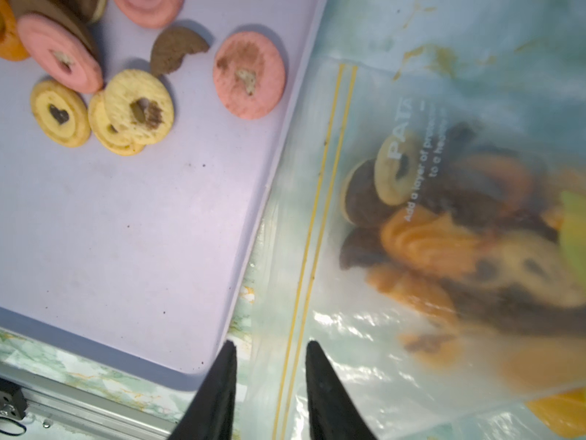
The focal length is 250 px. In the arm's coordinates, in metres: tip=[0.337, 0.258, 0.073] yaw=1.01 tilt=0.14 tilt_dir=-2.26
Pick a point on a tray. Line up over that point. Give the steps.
Tray: pixel (88, 248)
Going straight down, the gripper lands at: (279, 257)
Gap right in the picture ≈ -0.134 m
Gap up in the picture ≈ -0.008 m (measured in the arm's xy plane; from this camera angle, the point appears above the landing spot)
Picture right, in the arm's axes = (cos(yaw), sin(yaw)) = (cos(1.01), sin(1.01)) = (0.532, 0.847)
Picture up, in the arm's axes = (-sin(yaw), cos(yaw)) = (-0.847, 0.532)
Move = gap right × picture right + gap up × picture up = -0.134 × (0.532, 0.847) + (-0.008) × (-0.847, 0.532) = (-0.065, -0.118) m
Goal = tip + move = (0.337, 0.258) + (-0.065, -0.118) = (0.272, 0.140) m
Length of the move = √((-0.065)² + (-0.118)²) = 0.135 m
Lined up before the move (within 0.02 m)? 0.135 ≥ 0.02, so no
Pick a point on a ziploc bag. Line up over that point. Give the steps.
Ziploc bag: pixel (400, 182)
Going straight down, the gripper lands at: (279, 257)
Gap right in the picture ≈ 0.056 m
Gap up in the picture ≈ 0.050 m
Picture right, in the arm's axes = (cos(yaw), sin(yaw)) = (cos(1.01), sin(1.01)) = (0.532, 0.847)
Picture up, in the arm's axes = (-sin(yaw), cos(yaw)) = (-0.847, 0.532)
Move = gap right × picture right + gap up × picture up = 0.056 × (0.532, 0.847) + 0.050 × (-0.847, 0.532) = (-0.013, 0.074) m
Goal = tip + move = (0.337, 0.258) + (-0.013, 0.074) = (0.324, 0.332) m
Length of the move = √((-0.013)² + 0.074²) = 0.075 m
Lined up before the move (within 0.02 m)? 0.075 ≥ 0.02, so no
